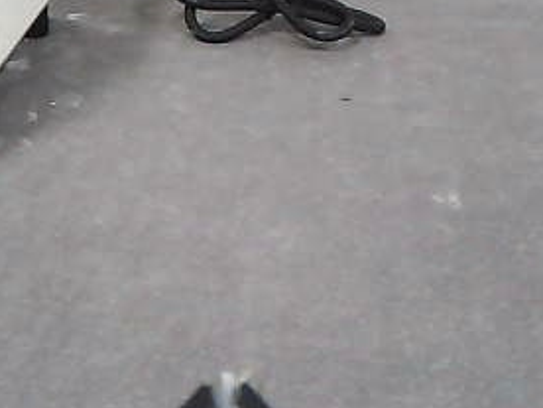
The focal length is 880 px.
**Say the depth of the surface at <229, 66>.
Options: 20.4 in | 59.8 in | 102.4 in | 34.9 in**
20.4 in

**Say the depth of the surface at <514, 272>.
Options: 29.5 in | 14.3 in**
14.3 in

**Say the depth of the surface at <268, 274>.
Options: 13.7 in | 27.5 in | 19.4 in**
13.7 in

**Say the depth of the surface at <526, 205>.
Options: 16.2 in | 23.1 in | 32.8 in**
16.2 in

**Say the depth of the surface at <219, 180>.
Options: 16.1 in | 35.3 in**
16.1 in

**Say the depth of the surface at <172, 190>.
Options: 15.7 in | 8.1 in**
15.7 in

